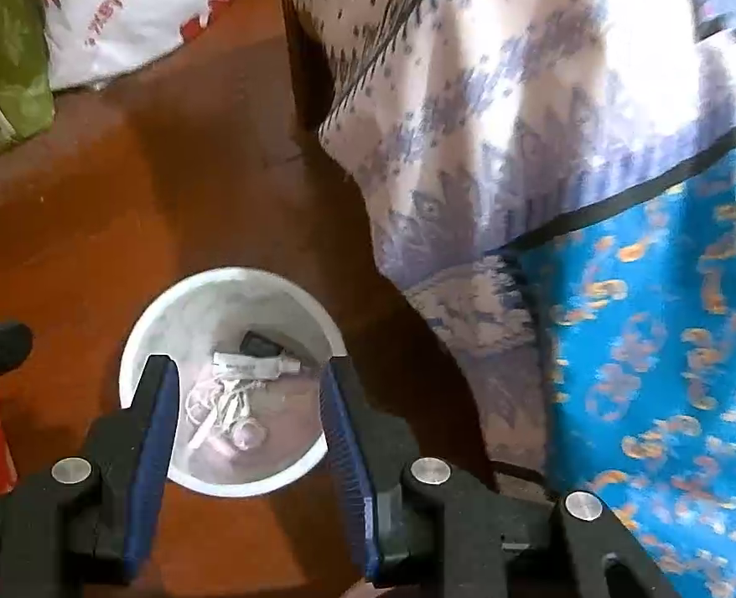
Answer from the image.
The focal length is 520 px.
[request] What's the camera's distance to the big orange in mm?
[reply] I can't see the big orange here.
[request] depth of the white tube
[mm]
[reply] 547 millimetres
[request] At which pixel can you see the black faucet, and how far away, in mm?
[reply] I can't find the black faucet in this picture.
